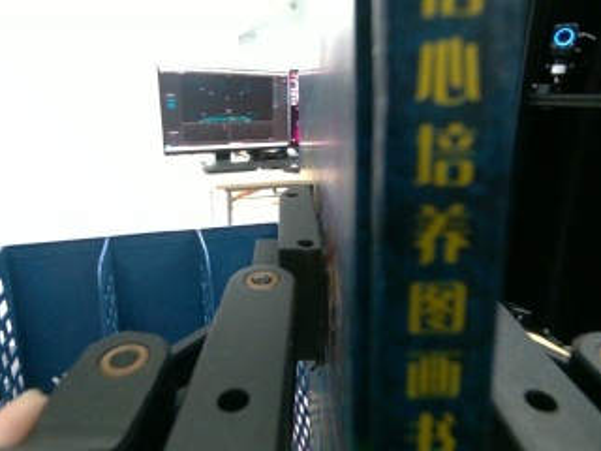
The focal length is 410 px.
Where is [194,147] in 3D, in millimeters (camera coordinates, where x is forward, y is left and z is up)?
(1758, 455, 335)

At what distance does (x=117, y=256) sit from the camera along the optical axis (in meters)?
0.384

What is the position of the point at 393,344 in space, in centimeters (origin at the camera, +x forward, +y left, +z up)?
(4.9, -1.1, -1.5)

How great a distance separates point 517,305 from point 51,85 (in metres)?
1.926

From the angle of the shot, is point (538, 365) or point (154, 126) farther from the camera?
point (154, 126)

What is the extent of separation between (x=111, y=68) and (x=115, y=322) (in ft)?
4.573

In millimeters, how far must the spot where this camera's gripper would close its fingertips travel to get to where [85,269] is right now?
342

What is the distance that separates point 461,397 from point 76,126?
1.679 meters

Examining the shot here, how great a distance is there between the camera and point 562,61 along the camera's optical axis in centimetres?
131.4

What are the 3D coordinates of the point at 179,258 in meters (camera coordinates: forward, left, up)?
(0.403, 0.119, -0.032)

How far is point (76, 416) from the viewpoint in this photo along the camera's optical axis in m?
0.052

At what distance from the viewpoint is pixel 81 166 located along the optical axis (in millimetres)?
1499

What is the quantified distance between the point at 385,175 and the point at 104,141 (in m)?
1.683

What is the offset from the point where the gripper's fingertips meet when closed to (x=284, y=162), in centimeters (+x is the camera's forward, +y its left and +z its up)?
(174.8, 8.3, 28.8)

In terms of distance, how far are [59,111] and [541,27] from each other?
1673 millimetres

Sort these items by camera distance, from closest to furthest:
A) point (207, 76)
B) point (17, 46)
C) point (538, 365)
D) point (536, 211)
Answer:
1. point (538, 365)
2. point (17, 46)
3. point (536, 211)
4. point (207, 76)

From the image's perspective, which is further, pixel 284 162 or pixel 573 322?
pixel 284 162

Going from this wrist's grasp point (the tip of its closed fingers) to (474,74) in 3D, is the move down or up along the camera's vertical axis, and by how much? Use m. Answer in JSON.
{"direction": "up", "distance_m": 0.018}

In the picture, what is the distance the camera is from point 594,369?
0.195ft

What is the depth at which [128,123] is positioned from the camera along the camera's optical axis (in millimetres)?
1560

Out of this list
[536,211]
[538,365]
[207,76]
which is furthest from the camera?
[207,76]

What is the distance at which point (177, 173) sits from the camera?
5.649 feet

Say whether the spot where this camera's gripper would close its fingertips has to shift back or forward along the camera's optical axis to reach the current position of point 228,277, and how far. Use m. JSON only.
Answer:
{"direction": "forward", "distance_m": 0.313}

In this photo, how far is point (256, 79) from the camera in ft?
6.063

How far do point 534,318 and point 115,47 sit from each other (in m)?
1.875

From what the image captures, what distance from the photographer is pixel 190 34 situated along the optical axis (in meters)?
1.638

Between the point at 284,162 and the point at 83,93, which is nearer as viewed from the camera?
the point at 83,93
